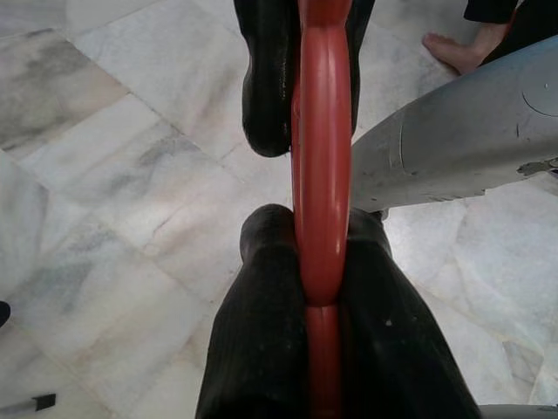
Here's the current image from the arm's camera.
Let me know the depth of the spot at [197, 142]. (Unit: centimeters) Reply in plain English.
That's 89.8 cm.
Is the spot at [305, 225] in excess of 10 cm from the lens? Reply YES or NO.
NO
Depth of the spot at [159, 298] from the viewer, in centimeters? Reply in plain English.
78.9 cm or so.
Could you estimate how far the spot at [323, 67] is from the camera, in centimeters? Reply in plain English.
It's 6.3 cm away.
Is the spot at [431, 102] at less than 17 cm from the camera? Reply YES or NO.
NO
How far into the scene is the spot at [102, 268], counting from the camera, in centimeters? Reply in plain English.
It's about 79.8 cm away.
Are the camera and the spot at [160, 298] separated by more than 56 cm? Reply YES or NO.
YES
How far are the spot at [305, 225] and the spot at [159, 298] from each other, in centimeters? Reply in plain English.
Around 80.0 cm, point to point.
